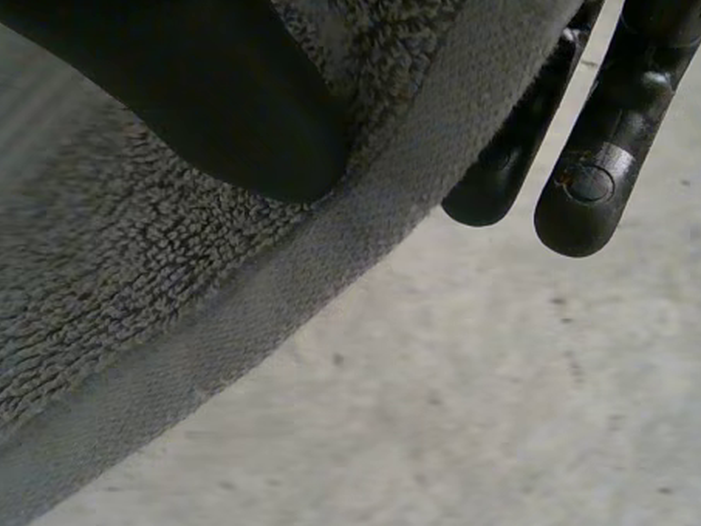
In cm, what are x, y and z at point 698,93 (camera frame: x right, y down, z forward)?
(47.5, -23.1, 79.2)

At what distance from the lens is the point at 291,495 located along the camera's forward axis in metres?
0.582

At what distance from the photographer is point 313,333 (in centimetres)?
61.0

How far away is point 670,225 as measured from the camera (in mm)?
744

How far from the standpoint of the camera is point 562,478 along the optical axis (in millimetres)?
652

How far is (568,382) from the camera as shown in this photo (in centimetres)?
67.3

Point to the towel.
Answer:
(99, 291)

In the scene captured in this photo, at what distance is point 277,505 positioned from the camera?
1.894 feet

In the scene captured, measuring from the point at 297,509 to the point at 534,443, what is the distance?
0.848 ft

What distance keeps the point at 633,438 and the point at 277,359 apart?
16.35 inches

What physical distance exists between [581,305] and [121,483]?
50.8cm

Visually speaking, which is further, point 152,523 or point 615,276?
point 615,276

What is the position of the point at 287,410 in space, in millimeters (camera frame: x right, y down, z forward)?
(-60, 141, 593)

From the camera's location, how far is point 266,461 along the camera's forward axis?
0.581 meters

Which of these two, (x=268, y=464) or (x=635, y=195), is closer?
(x=268, y=464)

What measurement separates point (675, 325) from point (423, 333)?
33.1 cm

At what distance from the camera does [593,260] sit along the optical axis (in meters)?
0.708
